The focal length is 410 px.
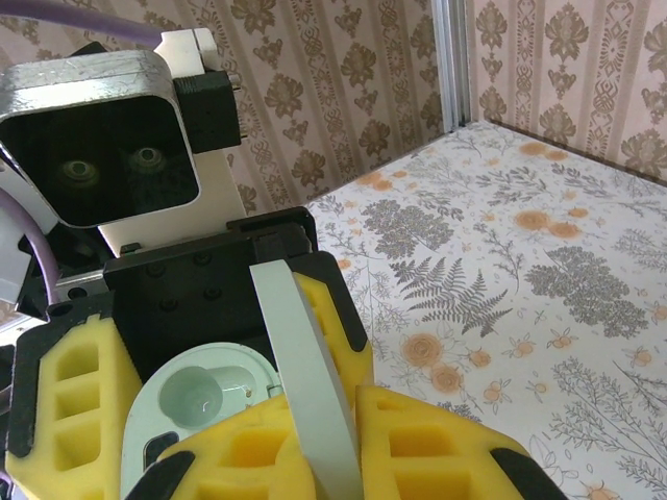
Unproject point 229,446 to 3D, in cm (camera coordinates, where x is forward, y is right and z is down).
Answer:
(6.5, -1.7, 3.2)

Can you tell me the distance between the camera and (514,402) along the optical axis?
0.356 metres

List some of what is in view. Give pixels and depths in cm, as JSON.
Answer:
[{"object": "thin lid", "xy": [301, 365], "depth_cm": 6.7}]

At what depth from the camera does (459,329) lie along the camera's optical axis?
16.86 inches

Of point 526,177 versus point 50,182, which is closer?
point 50,182

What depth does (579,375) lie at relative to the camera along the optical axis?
358 millimetres

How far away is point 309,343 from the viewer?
0.071 m

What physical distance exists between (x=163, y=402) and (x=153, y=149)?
0.067 m

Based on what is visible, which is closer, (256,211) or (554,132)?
(554,132)

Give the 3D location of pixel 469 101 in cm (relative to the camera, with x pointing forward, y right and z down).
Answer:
(79.2, 26.0, -29.0)

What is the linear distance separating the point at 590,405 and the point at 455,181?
1.236 feet

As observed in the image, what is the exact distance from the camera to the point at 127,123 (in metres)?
0.102

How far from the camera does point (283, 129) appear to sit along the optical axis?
700 millimetres

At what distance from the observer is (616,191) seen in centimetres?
52.2

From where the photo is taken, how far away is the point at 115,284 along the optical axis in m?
0.138

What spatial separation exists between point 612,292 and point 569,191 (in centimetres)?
18.4

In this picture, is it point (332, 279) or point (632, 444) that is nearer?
point (332, 279)

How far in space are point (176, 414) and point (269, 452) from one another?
0.043m
